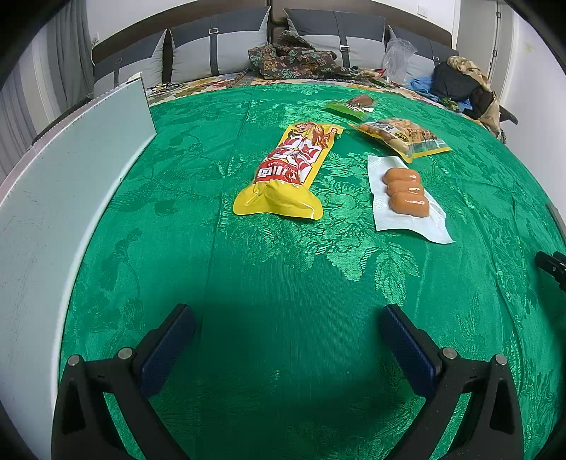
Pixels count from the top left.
The range from the camera to the spot at pixel (339, 172) is 18.4cm.
The straight-line distance between the spot at pixel (408, 151) and the spot at pixel (105, 167) is 31.9cm.
From the lens, the spot at pixel (422, 93) is about 77.0cm away.
Along the viewing axis, the spot at pixel (408, 151) lies beyond the spot at pixel (383, 378) by 10.0cm.
